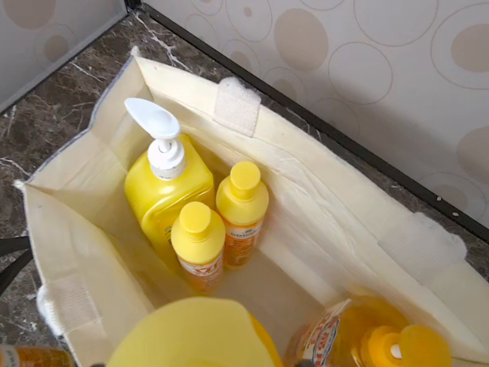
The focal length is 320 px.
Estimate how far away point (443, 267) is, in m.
0.208
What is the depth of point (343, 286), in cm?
38.4
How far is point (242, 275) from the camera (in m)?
0.493
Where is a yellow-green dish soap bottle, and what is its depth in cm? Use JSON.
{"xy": [168, 180], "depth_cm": 31.4}
